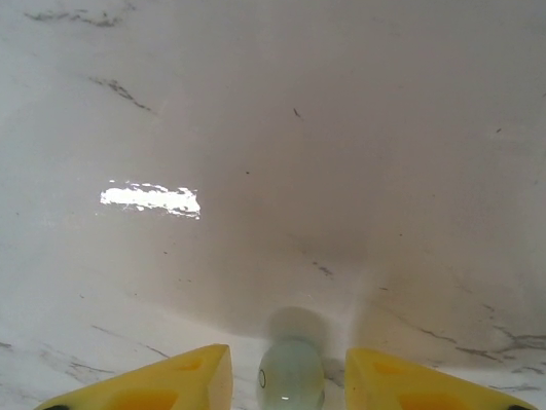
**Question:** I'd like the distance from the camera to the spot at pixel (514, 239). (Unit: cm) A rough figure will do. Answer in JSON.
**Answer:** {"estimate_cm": 7}

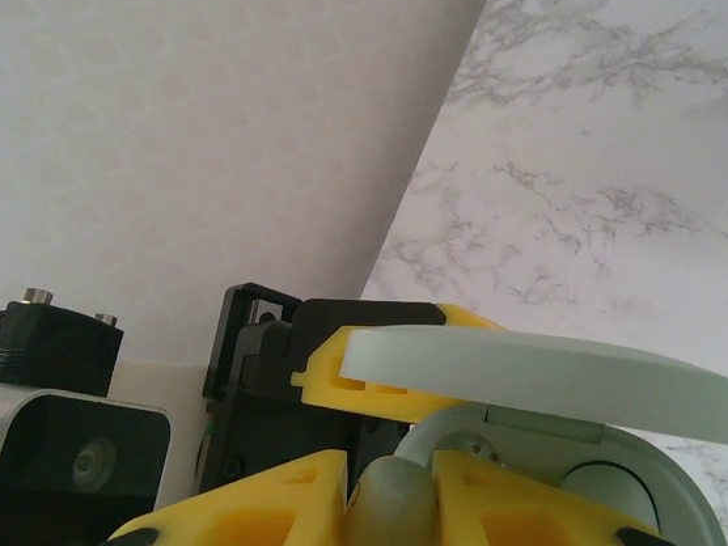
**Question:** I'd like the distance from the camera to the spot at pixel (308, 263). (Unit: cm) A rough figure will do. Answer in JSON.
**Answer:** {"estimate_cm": 73}

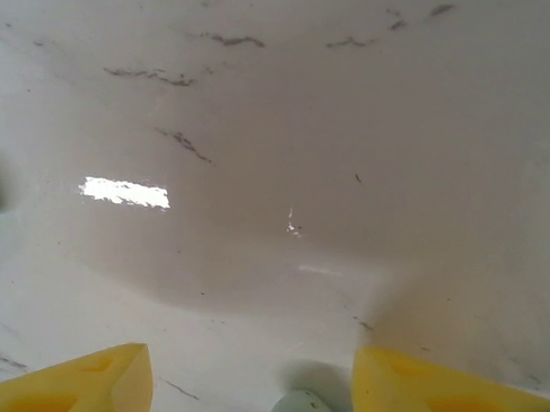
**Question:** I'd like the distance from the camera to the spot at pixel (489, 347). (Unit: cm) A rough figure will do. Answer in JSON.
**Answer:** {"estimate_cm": 9}

